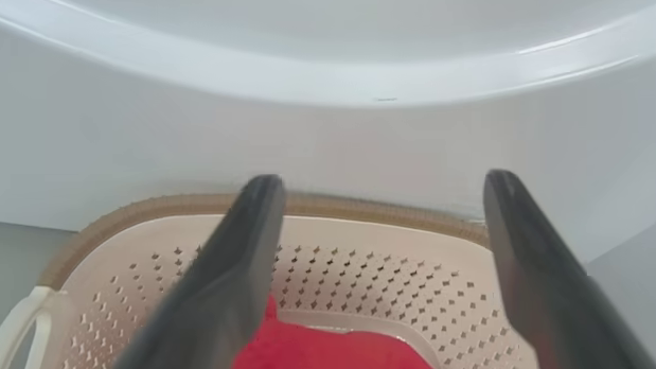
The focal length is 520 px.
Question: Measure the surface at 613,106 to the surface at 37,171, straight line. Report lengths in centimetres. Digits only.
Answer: 33.2

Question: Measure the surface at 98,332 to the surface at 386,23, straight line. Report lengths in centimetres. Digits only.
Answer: 24.4

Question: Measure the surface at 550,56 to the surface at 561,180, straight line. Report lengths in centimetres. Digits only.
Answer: 10.9

